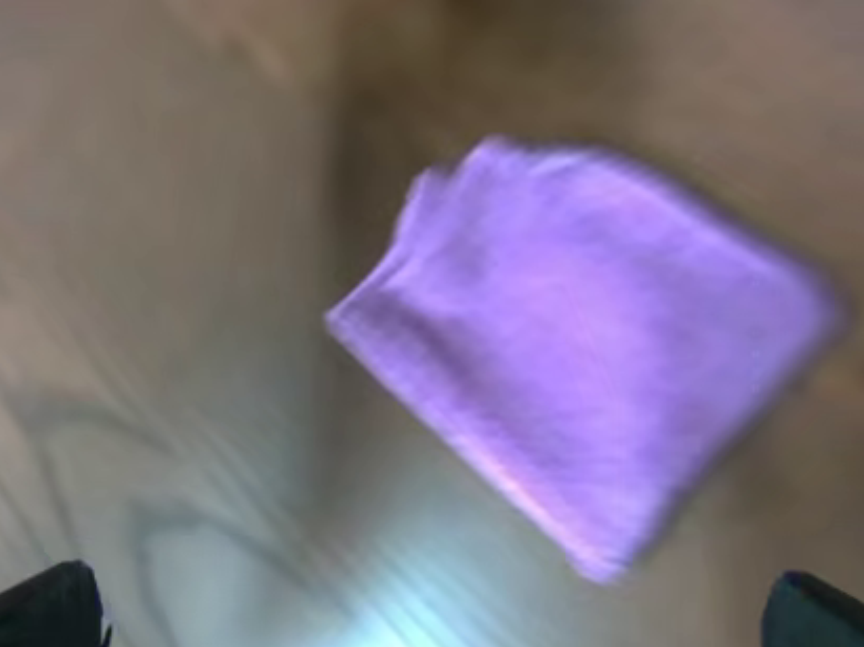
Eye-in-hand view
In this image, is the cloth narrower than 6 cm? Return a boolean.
False

